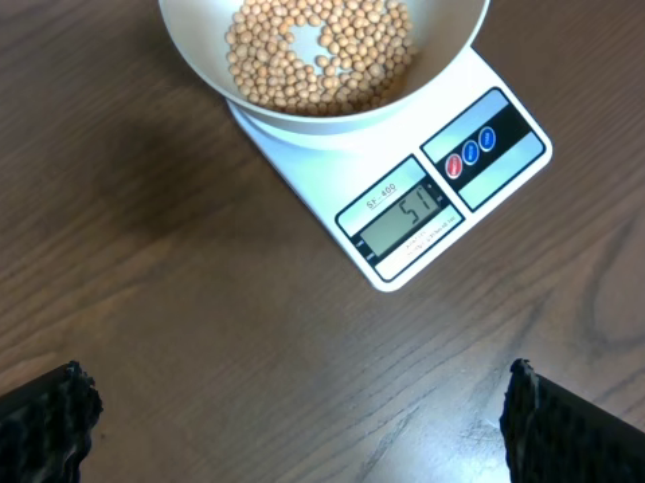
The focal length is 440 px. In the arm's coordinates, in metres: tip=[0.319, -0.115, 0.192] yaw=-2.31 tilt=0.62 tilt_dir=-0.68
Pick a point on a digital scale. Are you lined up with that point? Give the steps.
Digital scale: pixel (399, 181)
Where the gripper would land if lowered straight down: (315, 339)
Gap right in the image: about 0.055 m
Gap up in the image: about 0.103 m
Image right, in the arm's axes = (cos(yaw), sin(yaw)) = (cos(-2.31), sin(-2.31)) = (-0.674, -0.739)
Image up, in the arm's axes = (-sin(yaw), cos(yaw)) = (0.739, -0.674)
Move = gap right * image right + gap up * image up = 0.055 * (-0.674, -0.739) + 0.103 * (0.739, -0.674) = (0.039, -0.110) m
Target = tip + move = (0.319, -0.115) + (0.039, -0.110) = (0.358, -0.225) m
Distance to move = sqrt(0.039^2 + (-0.110)^2) = 0.117 m
Lined up (within 0.02 m)? 0.117 >= 0.02, so no
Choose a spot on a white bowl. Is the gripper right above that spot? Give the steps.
White bowl: pixel (444, 40)
Where the gripper would land if lowered straight down: (315, 339)
Gap right in the image: about 0.072 m
Gap up in the image: about 0.167 m
Image right, in the arm's axes = (cos(yaw), sin(yaw)) = (cos(-2.31), sin(-2.31)) = (-0.674, -0.739)
Image up, in the arm's axes = (-sin(yaw), cos(yaw)) = (0.739, -0.674)
Move = gap right * image right + gap up * image up = 0.072 * (-0.674, -0.739) + 0.167 * (0.739, -0.674) = (0.075, -0.166) m
Target = tip + move = (0.319, -0.115) + (0.075, -0.166) = (0.394, -0.281) m
Distance to move = sqrt(0.075^2 + (-0.166)^2) = 0.182 m
Lined up (within 0.02 m)? 0.182 >= 0.02, so no
